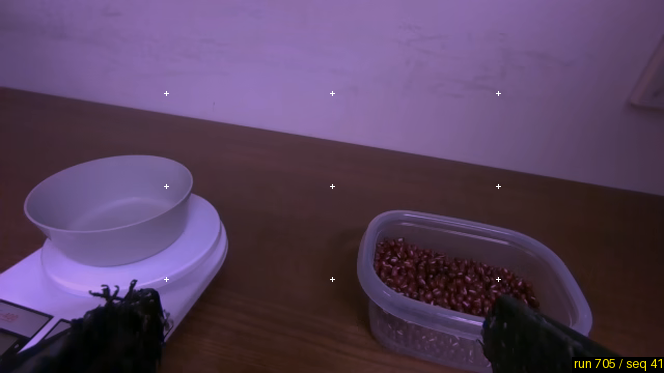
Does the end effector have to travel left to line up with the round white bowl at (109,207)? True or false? true
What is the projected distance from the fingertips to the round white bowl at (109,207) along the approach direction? 21 cm
